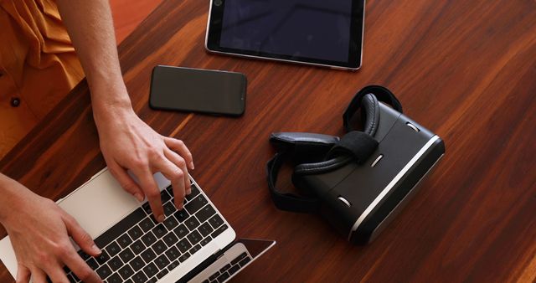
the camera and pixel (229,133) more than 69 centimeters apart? Yes.
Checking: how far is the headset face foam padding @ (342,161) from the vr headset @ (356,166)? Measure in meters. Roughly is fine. 0.02 meters.
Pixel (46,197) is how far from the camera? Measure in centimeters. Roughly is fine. 121 centimeters.
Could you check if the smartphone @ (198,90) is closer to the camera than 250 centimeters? Yes.
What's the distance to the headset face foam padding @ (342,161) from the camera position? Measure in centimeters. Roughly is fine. 118 centimeters.
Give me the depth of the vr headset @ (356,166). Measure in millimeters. 1180 millimeters.
